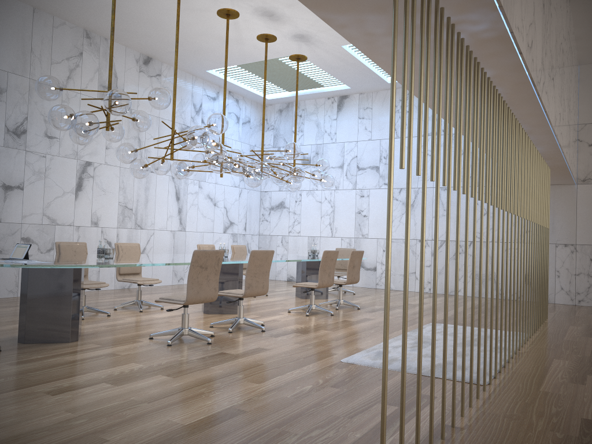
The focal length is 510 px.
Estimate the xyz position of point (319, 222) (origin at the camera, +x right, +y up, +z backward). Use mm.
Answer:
(627, -8, -13728)

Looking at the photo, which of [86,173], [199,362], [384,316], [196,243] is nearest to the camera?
[384,316]

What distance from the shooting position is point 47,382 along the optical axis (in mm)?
3826

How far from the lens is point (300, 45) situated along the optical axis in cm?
1017

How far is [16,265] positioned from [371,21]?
11.4 feet

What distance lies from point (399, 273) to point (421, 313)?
10.1 metres

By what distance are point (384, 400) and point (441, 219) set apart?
1036cm

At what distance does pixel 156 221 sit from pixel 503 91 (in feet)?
27.9

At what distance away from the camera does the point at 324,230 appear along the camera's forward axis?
44.8ft

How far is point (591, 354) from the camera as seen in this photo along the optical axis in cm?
557

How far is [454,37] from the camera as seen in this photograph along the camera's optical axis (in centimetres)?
306

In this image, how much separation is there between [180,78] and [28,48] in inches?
145

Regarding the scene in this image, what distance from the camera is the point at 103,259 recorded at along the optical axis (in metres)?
5.68

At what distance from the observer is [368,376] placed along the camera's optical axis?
432cm

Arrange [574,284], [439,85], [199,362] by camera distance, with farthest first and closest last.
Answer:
[574,284]
[199,362]
[439,85]

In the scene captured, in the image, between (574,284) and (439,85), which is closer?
(439,85)

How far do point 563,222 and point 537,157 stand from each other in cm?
460

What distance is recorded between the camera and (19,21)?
8671 millimetres

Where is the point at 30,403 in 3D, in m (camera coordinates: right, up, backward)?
(-1.73, -1.18, -3.35)

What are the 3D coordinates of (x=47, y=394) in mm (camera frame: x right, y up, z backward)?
(-1719, -1192, -3541)

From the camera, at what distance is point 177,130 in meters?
11.9

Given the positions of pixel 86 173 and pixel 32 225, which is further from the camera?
pixel 86 173

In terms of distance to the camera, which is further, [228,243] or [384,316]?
[228,243]
